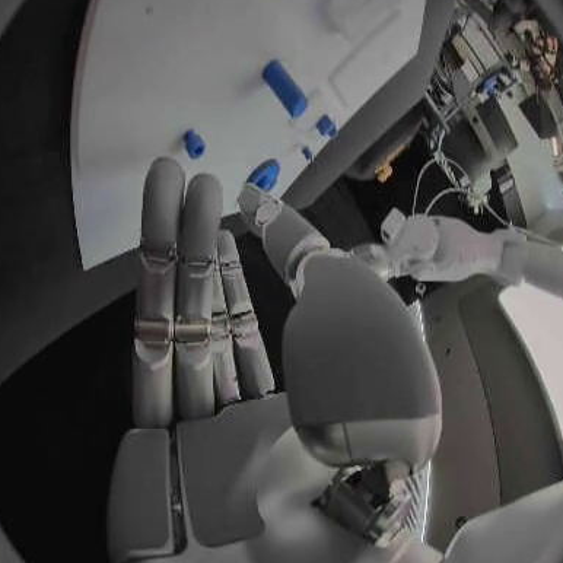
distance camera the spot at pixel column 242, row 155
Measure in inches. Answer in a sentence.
The spot at pixel column 242, row 155 has a depth from the camera of 7.8 in.
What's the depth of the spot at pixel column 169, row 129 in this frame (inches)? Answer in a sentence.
The spot at pixel column 169, row 129 lies at roughly 4.1 in from the camera.
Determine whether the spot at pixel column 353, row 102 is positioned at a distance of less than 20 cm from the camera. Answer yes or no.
no
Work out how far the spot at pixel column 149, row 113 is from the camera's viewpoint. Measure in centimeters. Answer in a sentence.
The spot at pixel column 149, row 113 has a depth from the camera of 8.3 cm.
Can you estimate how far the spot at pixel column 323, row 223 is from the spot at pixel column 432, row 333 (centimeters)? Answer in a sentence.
The distance from the spot at pixel column 432, row 333 to the spot at pixel column 323, row 223 is 195.9 cm.
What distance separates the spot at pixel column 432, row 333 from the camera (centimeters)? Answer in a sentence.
The spot at pixel column 432, row 333 lies at roughly 204.7 cm from the camera.
